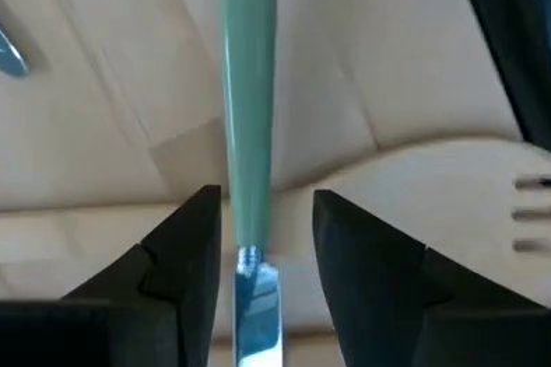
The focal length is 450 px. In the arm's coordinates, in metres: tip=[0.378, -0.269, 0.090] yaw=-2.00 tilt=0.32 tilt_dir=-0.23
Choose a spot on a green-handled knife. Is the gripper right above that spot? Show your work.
Green-handled knife: at (248, 119)
Going straight down, the gripper lands at: (262, 184)
Error right in the image ≈ -0.005 m
Error up in the image ≈ 0.023 m
Image right, in the arm's axes = (cos(yaw), sin(yaw)) = (cos(-2.00), sin(-2.00)) = (-0.416, -0.909)
Image up, in the arm's axes = (-sin(yaw), cos(yaw)) = (0.909, -0.416)
Move = error right × image right + error up × image up = -0.005 × (-0.416, -0.909) + 0.023 × (0.909, -0.416) = (0.023, -0.005) m
New position = tip + move = (0.378, -0.269) + (0.023, -0.005) = (0.401, -0.274) m
Distance to move = √(0.023² + (-0.005)²) = 0.024 m
Lined up (within 0.02 m)? 0.024 ≥ 0.02, so no
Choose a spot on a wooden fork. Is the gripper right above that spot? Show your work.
Wooden fork: at (445, 196)
Going straight down, the gripper lands at: (262, 184)
Error right in the image ≈ 0.071 m
Error up in the image ≈ -0.006 m
Image right, in the arm's axes = (cos(yaw), sin(yaw)) = (cos(-2.00), sin(-2.00)) = (-0.416, -0.909)
Image up, in the arm's axes = (-sin(yaw), cos(yaw)) = (0.909, -0.416)
Move = error right × image right + error up × image up = 0.071 × (-0.416, -0.909) + (-0.006) × (0.909, -0.416) = (-0.035, -0.062) m
New position = tip + move = (0.378, -0.269) + (-0.035, -0.062) = (0.343, -0.331) m
Distance to move = √((-0.035)² + (-0.062)²) = 0.071 m
Lined up (within 0.02 m)? 0.071 ≥ 0.02, so no
